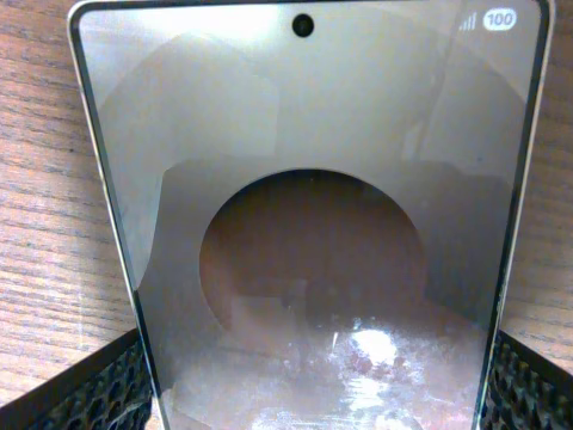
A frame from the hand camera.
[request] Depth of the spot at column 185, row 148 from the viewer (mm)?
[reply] 74
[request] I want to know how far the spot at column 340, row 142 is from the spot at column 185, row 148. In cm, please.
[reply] 2.9
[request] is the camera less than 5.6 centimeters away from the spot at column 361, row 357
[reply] No.
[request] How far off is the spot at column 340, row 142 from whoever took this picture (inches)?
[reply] 2.8
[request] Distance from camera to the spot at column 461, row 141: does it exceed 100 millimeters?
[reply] No.
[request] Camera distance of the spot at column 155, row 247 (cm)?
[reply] 8.3
